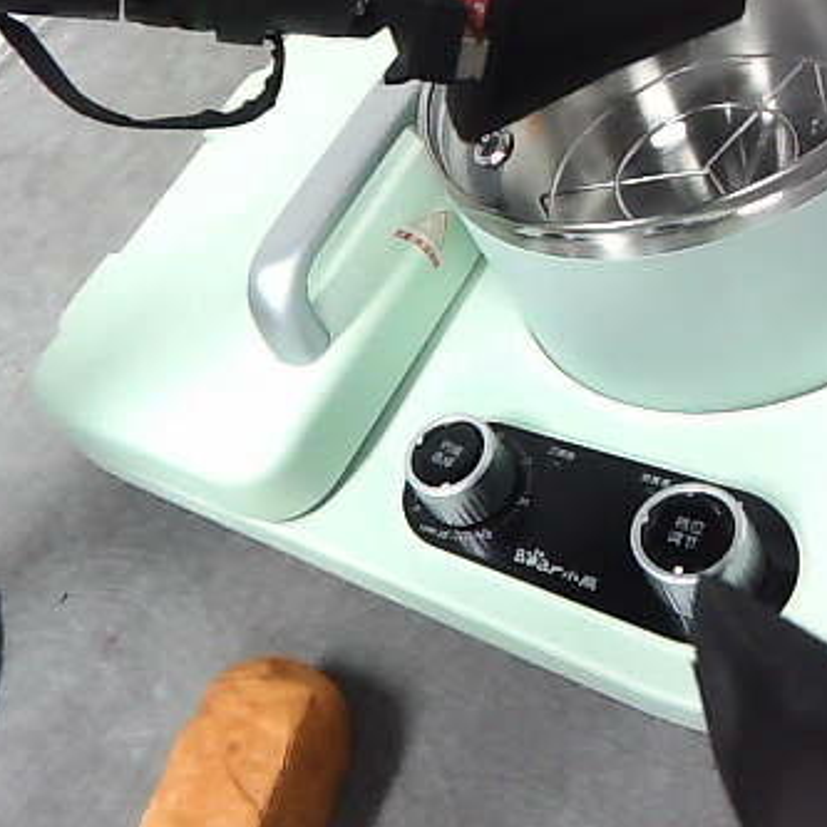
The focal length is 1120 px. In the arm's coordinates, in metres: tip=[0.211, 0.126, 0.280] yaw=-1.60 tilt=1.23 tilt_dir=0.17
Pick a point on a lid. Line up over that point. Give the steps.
Lid: pixel (776, 31)
Spot straight below the gripper: below the image
Error right in the image ≈ 0.087 m
Error up in the image ≈ 0.261 m
Image right, in the arm's axes = (cos(yaw), sin(yaw)) = (cos(-1.60), sin(-1.60)) = (-0.029, -1.000)
Image up, in the arm's axes = (-sin(yaw), cos(yaw)) = (1.000, -0.029)
Move = error right · image right + error up · image up = 0.087 · (-0.029, -1.000) + 0.261 · (1.000, -0.029) = (0.258, -0.095) m
New position = tip + move = (0.211, 0.126) + (0.258, -0.095) = (0.469, 0.031) m
Length of the move = √(0.258² + (-0.095)²) = 0.275 m
Already lined up (within 0.02 m)? 0.275 ≥ 0.02, so no
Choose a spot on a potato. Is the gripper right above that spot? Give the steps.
Potato: pixel (244, 795)
Spot straight below the gripper: below the image
Error right in the image ≈ -0.149 m
Error up in the image ≈ 0.095 m
Image right, in the arm's axes = (cos(yaw), sin(yaw)) = (cos(-1.60), sin(-1.60)) = (-0.029, -1.000)
Image up, in the arm's axes = (-sin(yaw), cos(yaw)) = (1.000, -0.029)
Move = error right · image right + error up · image up = -0.149 · (-0.029, -1.000) + 0.095 · (1.000, -0.029) = (0.099, 0.146) m
New position = tip + move = (0.211, 0.126) + (0.099, 0.146) = (0.310, 0.272) m
Length of the move = √(0.099² + 0.146²) = 0.176 m
Lined up (within 0.02 m)? 0.176 ≥ 0.02, so no
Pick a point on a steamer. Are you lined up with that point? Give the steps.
Steamer: pixel (748, 289)
Spot straight below the gripper: below the image
Error right in the image ≈ 0.052 m
Error up in the image ≈ 0.172 m
Image right, in the arm's axes = (cos(yaw), sin(yaw)) = (cos(-1.60), sin(-1.60)) = (-0.029, -1.000)
Image up, in the arm's axes = (-sin(yaw), cos(yaw)) = (1.000, -0.029)
Move = error right · image right + error up · image up = 0.052 · (-0.029, -1.000) + 0.172 · (1.000, -0.029) = (0.170, -0.057) m
New position = tip + move = (0.211, 0.126) + (0.170, -0.057) = (0.381, 0.069) m
Length of the move = √(0.170² + (-0.057)²) = 0.179 m
Lined up (within 0.02 m)? 0.179 ≥ 0.02, so no
